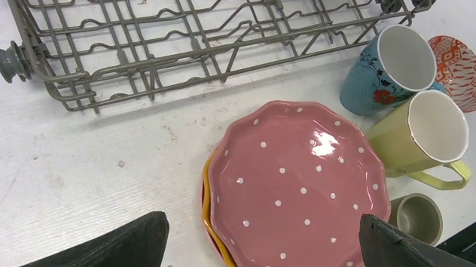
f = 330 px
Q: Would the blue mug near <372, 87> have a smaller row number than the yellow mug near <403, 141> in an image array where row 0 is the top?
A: Yes
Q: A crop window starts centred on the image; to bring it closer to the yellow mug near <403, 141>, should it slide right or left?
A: Right
